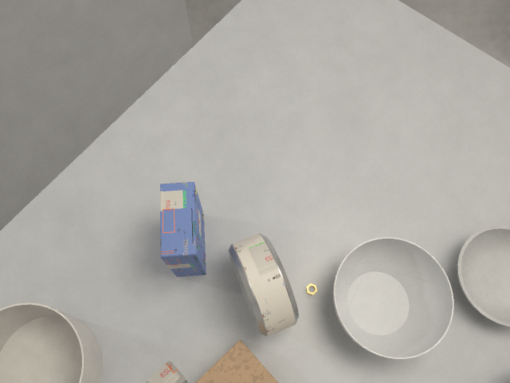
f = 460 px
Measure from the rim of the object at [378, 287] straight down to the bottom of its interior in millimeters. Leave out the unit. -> 51
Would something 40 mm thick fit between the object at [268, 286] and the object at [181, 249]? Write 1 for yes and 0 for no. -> 0
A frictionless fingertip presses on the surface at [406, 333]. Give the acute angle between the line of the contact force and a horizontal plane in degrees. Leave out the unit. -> 34
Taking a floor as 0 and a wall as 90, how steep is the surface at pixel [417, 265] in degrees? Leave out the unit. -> 69
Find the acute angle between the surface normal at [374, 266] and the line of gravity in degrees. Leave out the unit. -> 55
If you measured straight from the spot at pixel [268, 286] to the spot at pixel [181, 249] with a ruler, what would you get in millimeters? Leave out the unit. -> 75
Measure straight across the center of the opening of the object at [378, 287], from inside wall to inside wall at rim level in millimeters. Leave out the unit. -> 100
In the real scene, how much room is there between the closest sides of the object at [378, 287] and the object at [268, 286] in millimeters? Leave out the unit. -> 32
